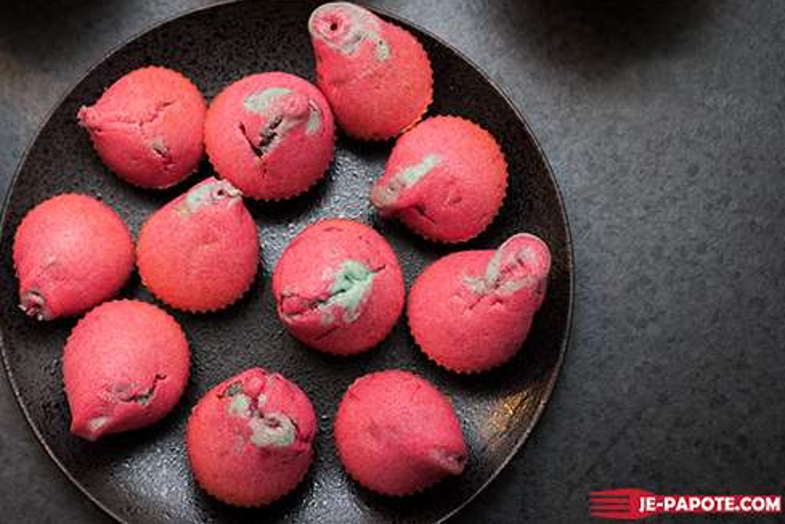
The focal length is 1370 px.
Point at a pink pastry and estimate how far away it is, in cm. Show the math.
Position in the image: (479, 304)
Opposite edges: (423, 349), (548, 248)
Span in the image = √((548 − 423)² + (349 − 248)²) = 161 px
True span ≈ 7.0 cm
Distance from the camera = focal length × true span / span in the image = 1370 × 7.0 / 161 = 59.6 cm
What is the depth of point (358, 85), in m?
0.612
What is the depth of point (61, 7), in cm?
67.9
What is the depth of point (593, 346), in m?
0.647
